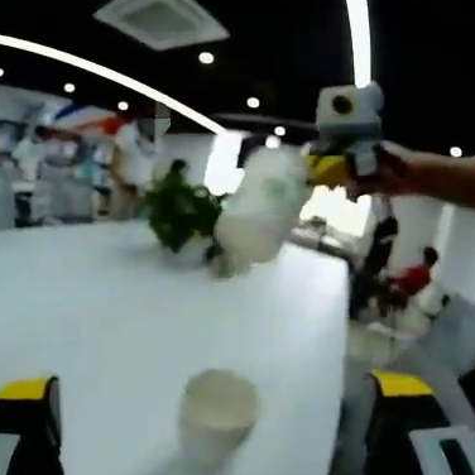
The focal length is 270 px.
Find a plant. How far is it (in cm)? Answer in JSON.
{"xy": [181, 212], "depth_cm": 78.8}
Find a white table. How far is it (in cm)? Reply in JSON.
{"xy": [27, 320], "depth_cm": 40.1}
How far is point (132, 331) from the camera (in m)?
0.471
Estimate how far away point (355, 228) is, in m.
4.395
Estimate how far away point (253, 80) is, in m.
3.376
